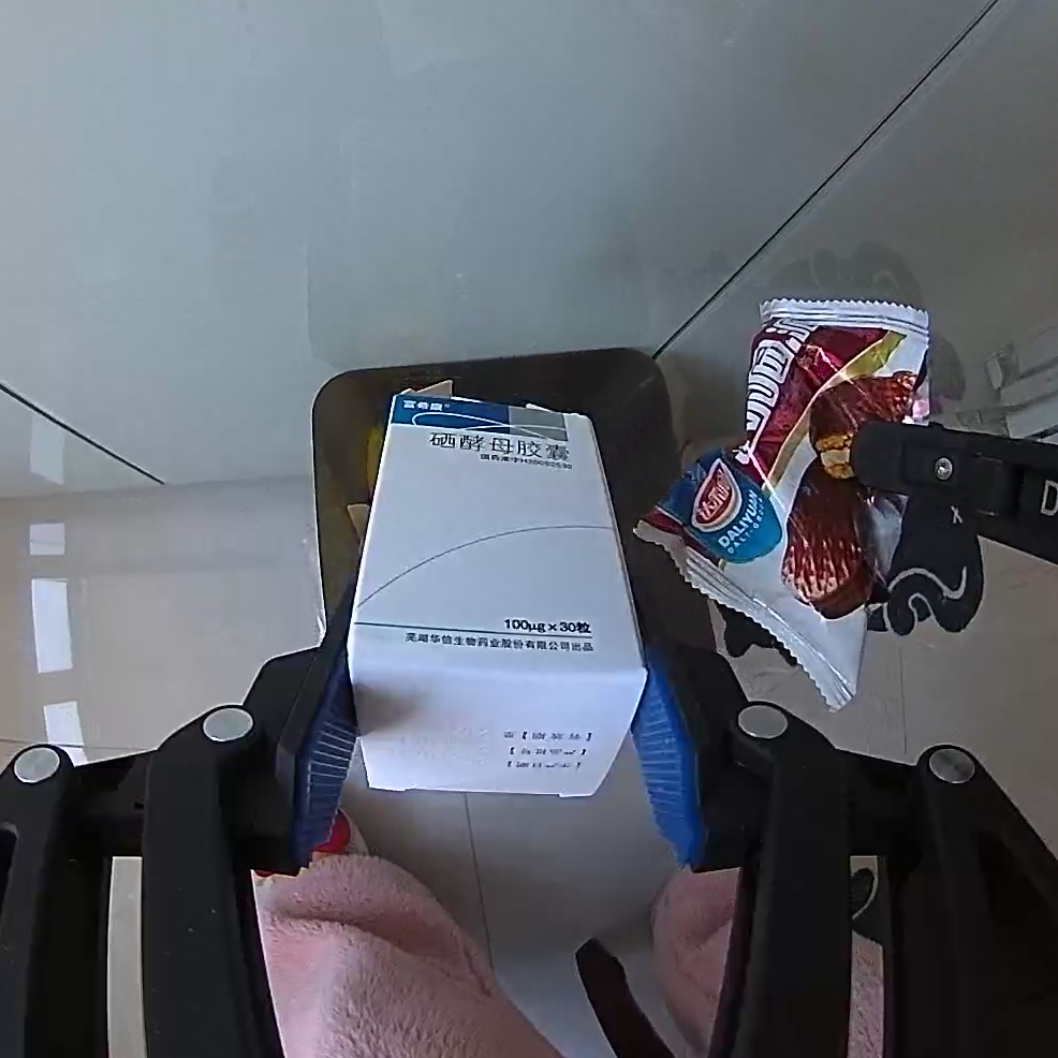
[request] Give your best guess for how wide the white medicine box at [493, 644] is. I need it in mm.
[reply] 44
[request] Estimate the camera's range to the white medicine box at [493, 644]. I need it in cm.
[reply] 9.2
